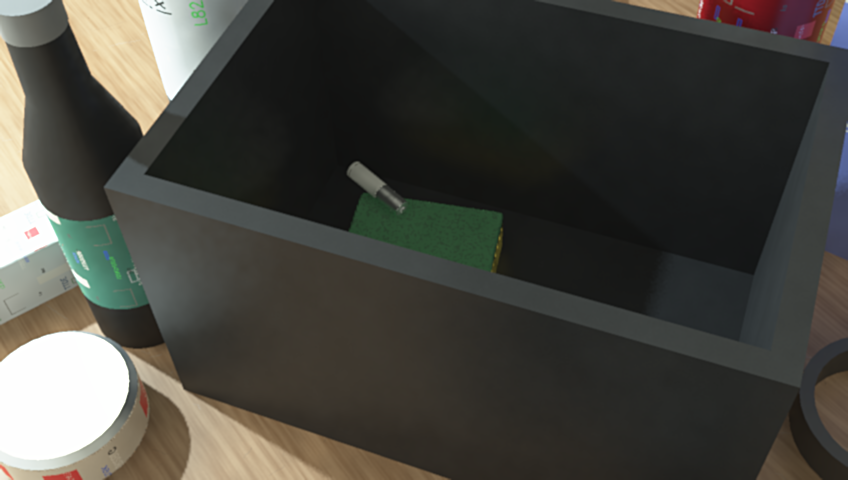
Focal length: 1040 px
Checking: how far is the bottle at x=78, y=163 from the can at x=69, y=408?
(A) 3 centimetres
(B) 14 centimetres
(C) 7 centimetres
B
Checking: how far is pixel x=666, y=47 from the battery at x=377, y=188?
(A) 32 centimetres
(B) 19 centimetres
B
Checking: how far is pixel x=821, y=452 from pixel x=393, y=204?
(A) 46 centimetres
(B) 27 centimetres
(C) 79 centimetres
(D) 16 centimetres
B
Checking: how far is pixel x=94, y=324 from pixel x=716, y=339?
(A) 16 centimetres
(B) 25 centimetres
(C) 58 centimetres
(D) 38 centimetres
D
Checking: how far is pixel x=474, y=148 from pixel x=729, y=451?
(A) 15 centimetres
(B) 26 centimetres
B
